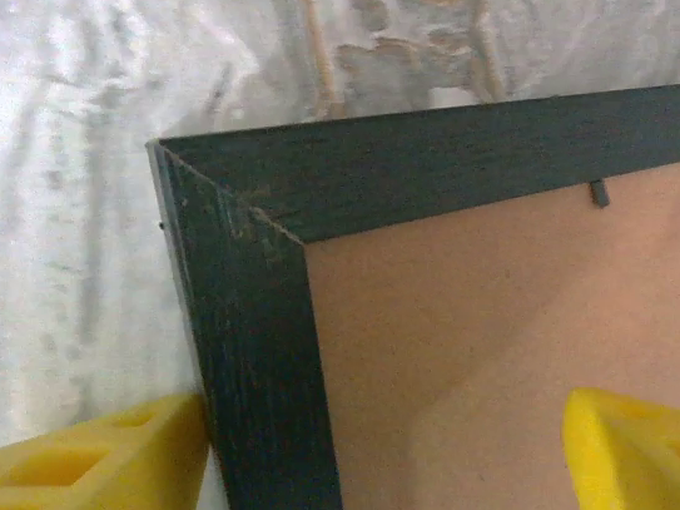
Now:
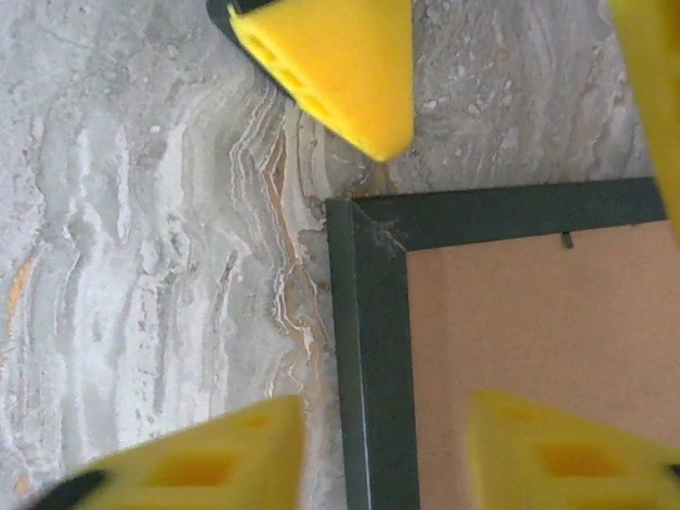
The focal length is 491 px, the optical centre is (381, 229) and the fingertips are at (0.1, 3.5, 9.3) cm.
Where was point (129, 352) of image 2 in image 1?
[29, 229]
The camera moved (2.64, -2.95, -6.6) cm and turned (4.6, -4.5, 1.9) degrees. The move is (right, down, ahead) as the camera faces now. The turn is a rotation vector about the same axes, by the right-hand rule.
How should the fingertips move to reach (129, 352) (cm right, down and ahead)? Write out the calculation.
Same point in image 1: (29, 229)
Lens distortion: small
Without the rotation = (29, 229) rotated by (-4.6, 4.5, -1.9) degrees = (84, 278)
Disparity in y = 278 - 352 = -74 px
Pixels from centre = 278 - 229 = 49 px
Depth = (focal length × move down - pixels from centre × move ahead) / disparity = (491 × (-2.95) - 49 × (-6.6)) / (-74) = (-1448.45 - (-323.4)) / (-74) = -1125.05 / (-74) = 15.2 cm
Right of the camera = (x - centre x) × depth / focal length = (129 - 381) × 15.2 / 491 = -7.8 cm
Down from the camera = (y - centre y) × depth / focal length = (352 - 229) × 15.2 / 491 = 3.8 cm
Offset = (right, down, depth) - fingertips = (-7.8, 3.8, 15.2) - (0.1, 3.5, 9.3) = (-7.9, 0.3, 5.9) cm
Is that point where the fingertips would close? no
